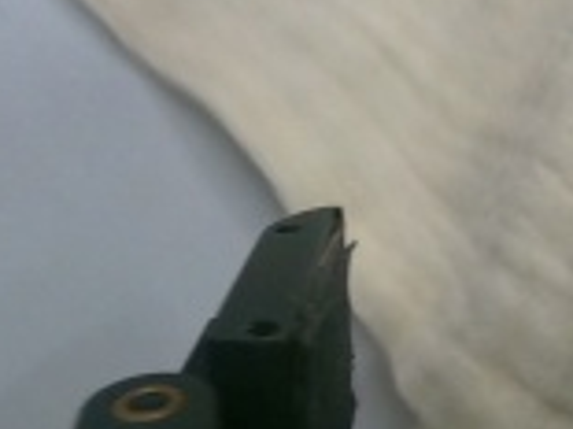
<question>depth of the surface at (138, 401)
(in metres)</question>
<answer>0.078 metres.</answer>
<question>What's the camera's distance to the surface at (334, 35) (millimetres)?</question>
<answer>Somewhere near 171 millimetres.</answer>
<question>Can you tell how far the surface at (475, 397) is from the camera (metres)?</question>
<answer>Depth: 0.103 metres.</answer>
